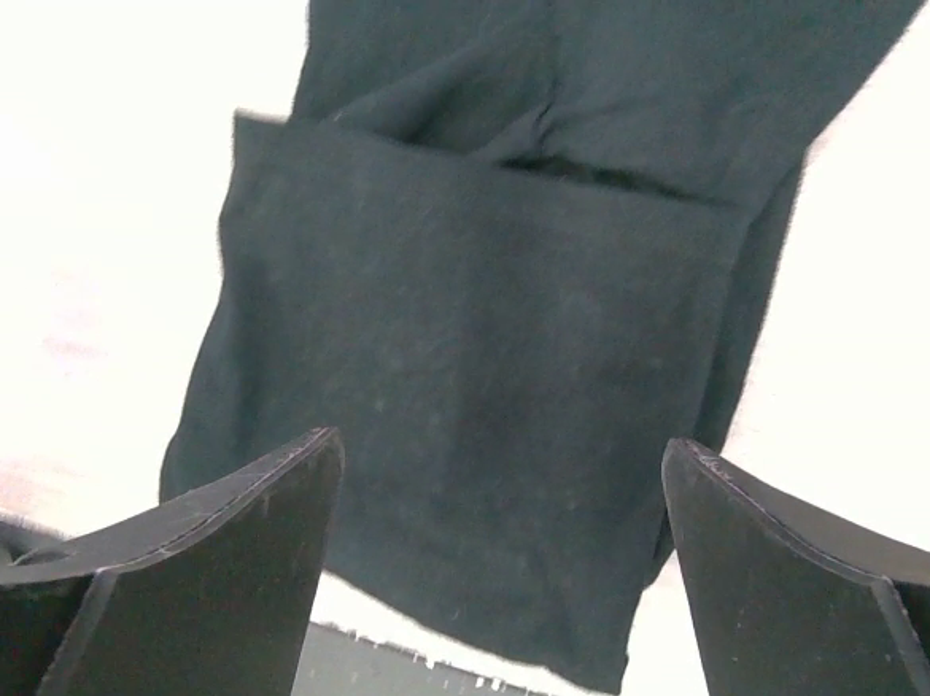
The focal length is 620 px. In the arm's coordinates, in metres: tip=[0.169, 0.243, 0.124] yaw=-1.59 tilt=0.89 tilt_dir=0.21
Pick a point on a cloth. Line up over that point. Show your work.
Cloth: at (503, 237)
Where the gripper would land: (566, 426)
Error right in the picture ≈ -0.025 m
Error up in the picture ≈ 0.072 m
Picture right, in the arm's axes = (cos(yaw), sin(yaw)) = (cos(-1.59), sin(-1.59)) = (-0.019, -1.000)
Picture up, in the arm's axes = (-sin(yaw), cos(yaw)) = (1.000, -0.019)
Move = error right × picture right + error up × picture up = -0.025 × (-0.019, -1.000) + 0.072 × (1.000, -0.019) = (0.072, 0.024) m
New position = tip + move = (0.169, 0.243) + (0.072, 0.024) = (0.241, 0.267) m
Length of the move = √(0.072² + 0.024²) = 0.076 m
Lined up before the move (within 0.02 m)? 0.076 ≥ 0.02, so no
